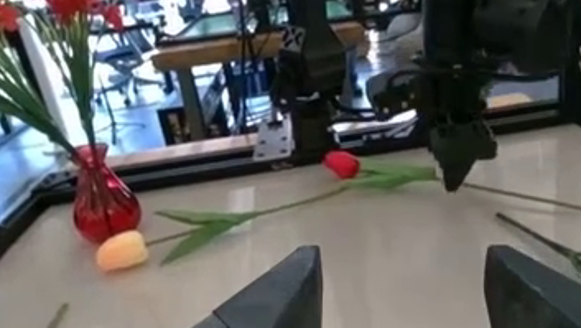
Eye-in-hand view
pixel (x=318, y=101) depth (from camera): 70.2 centimeters
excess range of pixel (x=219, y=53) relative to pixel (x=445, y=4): 162.5 centimeters
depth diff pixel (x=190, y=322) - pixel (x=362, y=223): -10.5 centimeters
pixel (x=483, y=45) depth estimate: 44.2 centimeters
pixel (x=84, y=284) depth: 53.5 centimeters
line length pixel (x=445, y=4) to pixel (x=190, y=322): 34.1 centimeters
